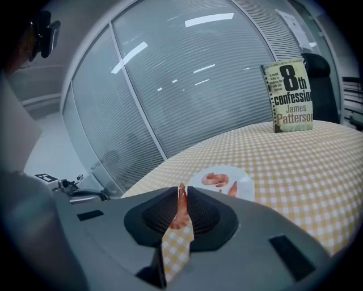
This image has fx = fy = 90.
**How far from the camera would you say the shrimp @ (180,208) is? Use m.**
0.097

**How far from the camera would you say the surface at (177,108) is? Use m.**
0.554

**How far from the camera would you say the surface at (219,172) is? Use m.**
0.206

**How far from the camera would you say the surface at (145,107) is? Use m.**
0.587

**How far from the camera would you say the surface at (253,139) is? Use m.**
0.270

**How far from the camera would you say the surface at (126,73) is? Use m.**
0.488

